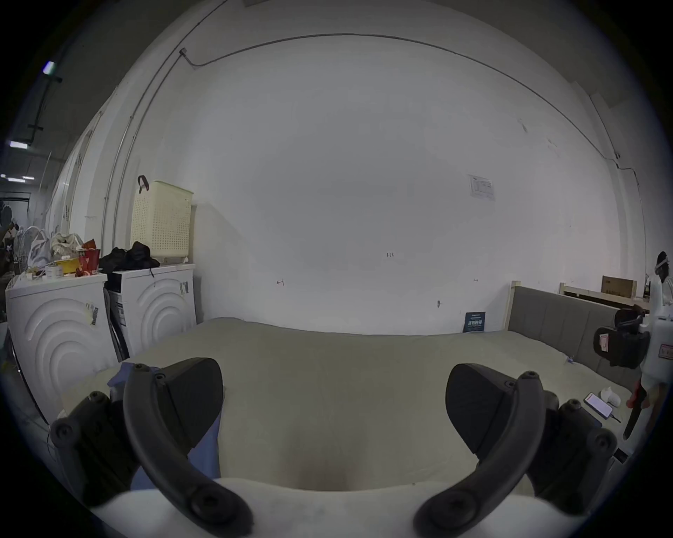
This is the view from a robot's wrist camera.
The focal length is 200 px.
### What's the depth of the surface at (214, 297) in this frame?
47.4 in.

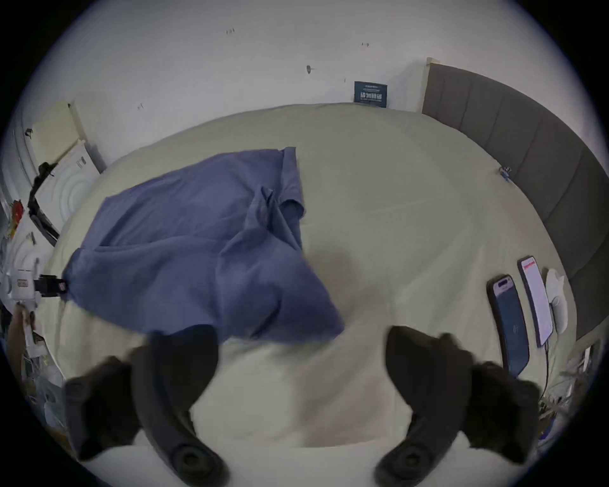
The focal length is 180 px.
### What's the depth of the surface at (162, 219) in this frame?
9.9 in.

